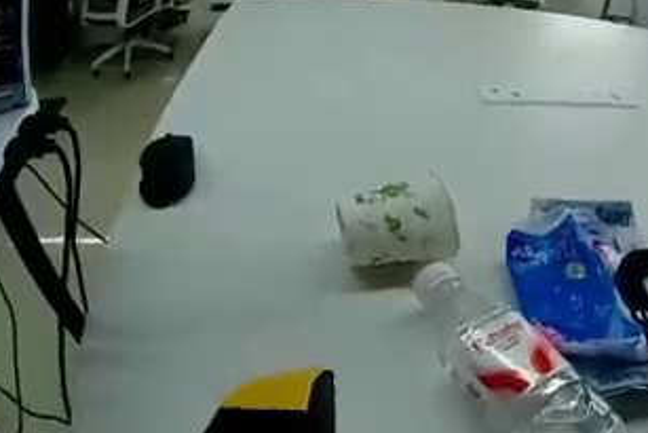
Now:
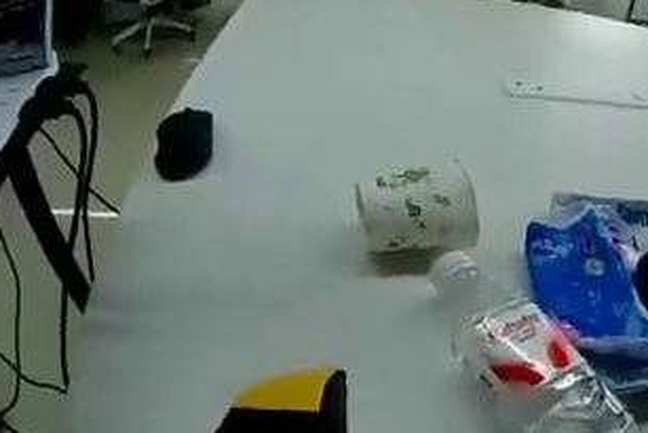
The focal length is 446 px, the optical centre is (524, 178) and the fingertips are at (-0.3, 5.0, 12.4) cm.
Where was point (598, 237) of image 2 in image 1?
[578, 241]
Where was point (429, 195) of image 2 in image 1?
[408, 208]
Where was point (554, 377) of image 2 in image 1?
[539, 383]
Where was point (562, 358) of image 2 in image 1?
[546, 363]
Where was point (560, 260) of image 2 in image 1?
[541, 267]
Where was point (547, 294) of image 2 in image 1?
[530, 301]
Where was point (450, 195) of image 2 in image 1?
[429, 207]
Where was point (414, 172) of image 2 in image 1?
[392, 187]
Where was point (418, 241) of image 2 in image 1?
[400, 255]
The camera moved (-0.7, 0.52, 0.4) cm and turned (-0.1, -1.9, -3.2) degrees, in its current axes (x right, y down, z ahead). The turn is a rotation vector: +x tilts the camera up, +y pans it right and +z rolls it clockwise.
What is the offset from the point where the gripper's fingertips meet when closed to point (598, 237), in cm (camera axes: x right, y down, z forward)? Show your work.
Same point in image 1: (578, 241)
Lens distortion: small
Corrected for the turn = (578, 241) rotated by (0.1, 1.9, 3.2) degrees = (589, 244)
Parallax in x = 589 - 598 = -9 px, too small to triangulate
Depth by eye ~ 34.6 cm
Right of the camera = (x - centre x) * depth / focal length = (598 - 524) * 34.6 / 446 = 5.7 cm
Down from the camera = (y - centre y) * depth / focal length = (237 - 178) * 34.6 / 446 = 4.6 cm
From the fingertips = (right, down, depth) - fingertips = (5.7, 4.6, 34.6) - (-0.3, 5.0, 12.4) = (6.0, -0.4, 22.2) cm
Between the fingers? no
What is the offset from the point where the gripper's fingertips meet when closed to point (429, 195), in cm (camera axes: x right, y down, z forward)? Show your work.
Same point in image 1: (408, 208)
Lens distortion: small
Corrected for the turn = (408, 208) rotated by (0.1, 1.9, 3.2) degrees = (422, 201)
Parallax in x = 422 - 429 = -7 px, too small to triangulate
Depth by eye ~ 30.9 cm
Right of the camera = (x - centre x) * depth / focal length = (429 - 524) * 30.9 / 446 = -6.6 cm
Down from the camera = (y - centre y) * depth / focal length = (195 - 178) * 30.9 / 446 = 1.2 cm
From the fingertips = (right, down, depth) - fingertips = (-6.6, 1.2, 30.9) - (-0.3, 5.0, 12.4) = (-6.3, -3.8, 18.5) cm
Between the fingers? no
